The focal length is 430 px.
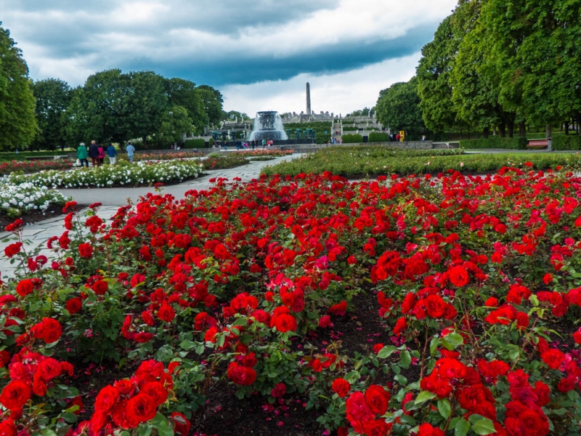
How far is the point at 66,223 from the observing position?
390 centimetres

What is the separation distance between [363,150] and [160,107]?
32.5m

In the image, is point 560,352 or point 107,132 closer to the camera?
point 560,352

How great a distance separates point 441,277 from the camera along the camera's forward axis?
88.0 inches

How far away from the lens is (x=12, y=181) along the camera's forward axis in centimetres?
1248

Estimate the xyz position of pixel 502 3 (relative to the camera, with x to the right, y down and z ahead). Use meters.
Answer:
(11.04, -11.16, 22.16)

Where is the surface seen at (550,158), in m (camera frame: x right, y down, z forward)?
(8.01, -1.85, 13.15)

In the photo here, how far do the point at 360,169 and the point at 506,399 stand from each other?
1190 centimetres

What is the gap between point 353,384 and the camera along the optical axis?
6.45ft

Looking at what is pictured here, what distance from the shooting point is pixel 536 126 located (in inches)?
928

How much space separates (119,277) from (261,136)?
51.2 m

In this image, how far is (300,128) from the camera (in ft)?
257

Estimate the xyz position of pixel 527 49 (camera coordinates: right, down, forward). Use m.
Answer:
(12.02, -8.56, 21.61)

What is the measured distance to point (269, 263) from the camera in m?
2.88

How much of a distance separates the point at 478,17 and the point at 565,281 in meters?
30.8

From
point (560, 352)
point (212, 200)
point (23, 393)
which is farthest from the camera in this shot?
point (212, 200)

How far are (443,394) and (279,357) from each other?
1.01 meters

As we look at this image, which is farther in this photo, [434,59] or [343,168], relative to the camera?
[434,59]

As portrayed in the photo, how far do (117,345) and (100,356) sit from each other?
0.12m

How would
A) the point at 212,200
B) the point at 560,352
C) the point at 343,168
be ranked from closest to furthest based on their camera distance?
1. the point at 560,352
2. the point at 212,200
3. the point at 343,168

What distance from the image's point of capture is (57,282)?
9.91ft

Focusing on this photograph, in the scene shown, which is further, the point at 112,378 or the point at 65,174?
the point at 65,174

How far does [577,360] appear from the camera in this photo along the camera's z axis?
234cm
